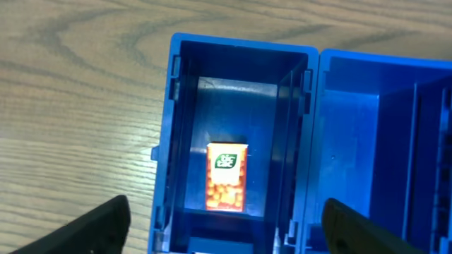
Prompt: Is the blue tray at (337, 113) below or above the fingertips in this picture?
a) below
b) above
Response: b)

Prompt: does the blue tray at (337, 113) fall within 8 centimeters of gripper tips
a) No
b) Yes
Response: a)

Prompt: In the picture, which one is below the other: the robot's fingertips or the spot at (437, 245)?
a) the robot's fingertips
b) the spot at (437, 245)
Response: b)

